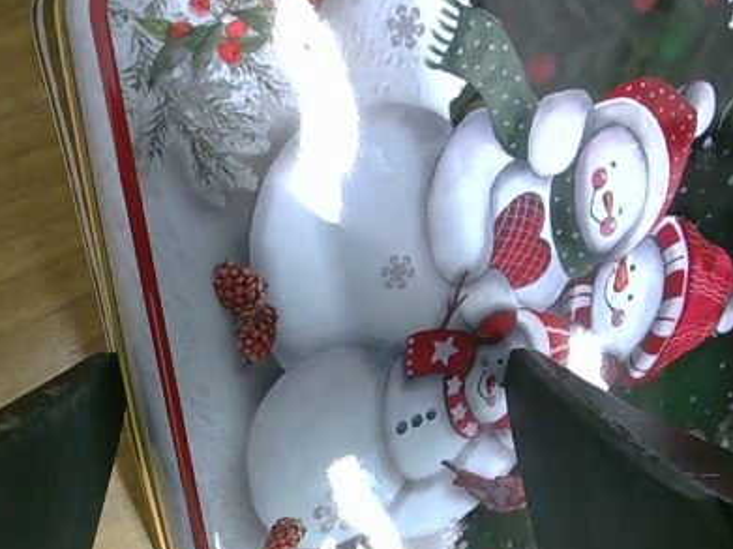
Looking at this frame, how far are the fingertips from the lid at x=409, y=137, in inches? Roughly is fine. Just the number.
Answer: 2
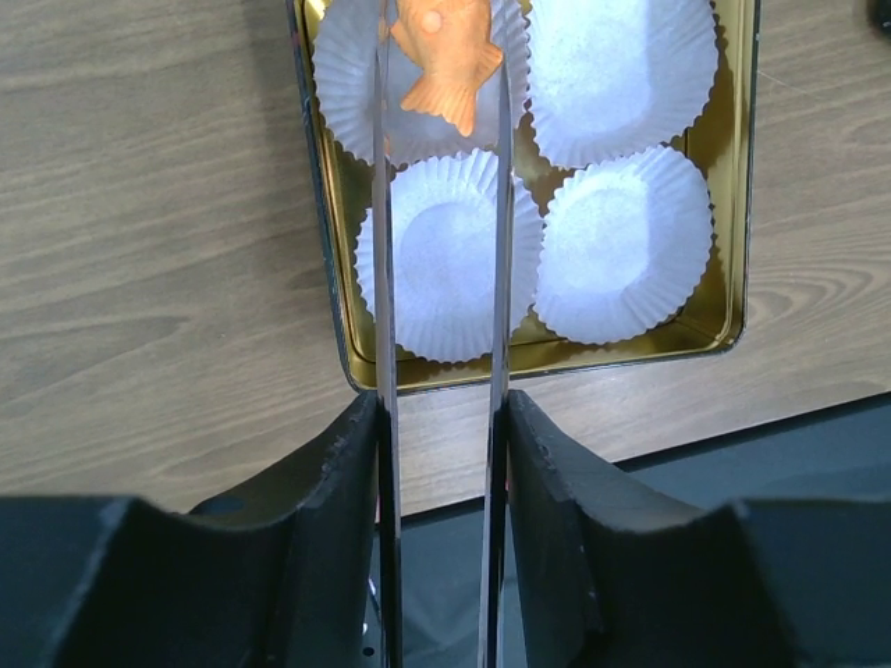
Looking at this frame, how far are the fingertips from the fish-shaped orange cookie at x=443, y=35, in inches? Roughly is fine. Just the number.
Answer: 4
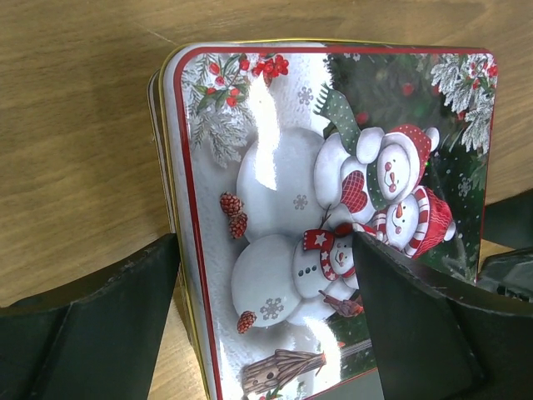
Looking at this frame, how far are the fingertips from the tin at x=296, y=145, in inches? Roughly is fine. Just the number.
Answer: 2
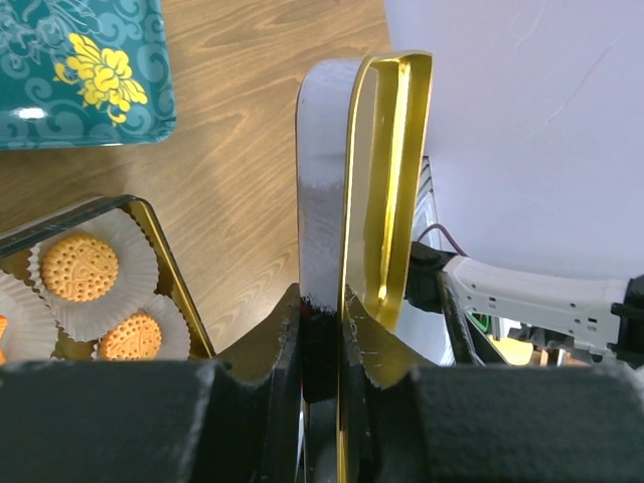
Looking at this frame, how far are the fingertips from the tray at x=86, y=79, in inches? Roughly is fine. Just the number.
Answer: 10
